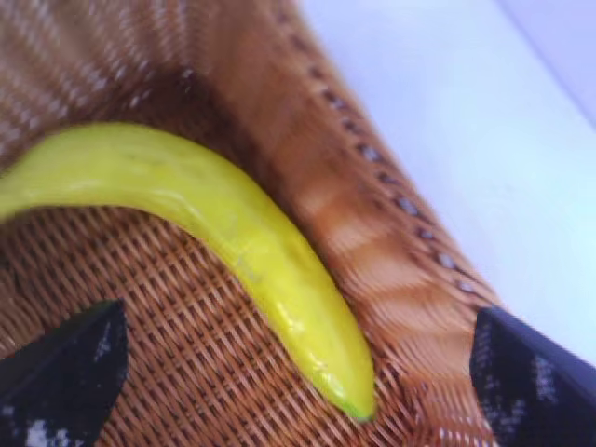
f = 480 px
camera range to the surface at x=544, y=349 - 9.6 cm
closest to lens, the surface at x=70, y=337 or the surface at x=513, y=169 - the surface at x=70, y=337
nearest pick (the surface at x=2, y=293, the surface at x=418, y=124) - the surface at x=2, y=293
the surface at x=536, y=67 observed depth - 34.5 cm
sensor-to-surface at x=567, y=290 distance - 32.9 cm
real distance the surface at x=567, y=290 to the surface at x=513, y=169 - 9.0 cm
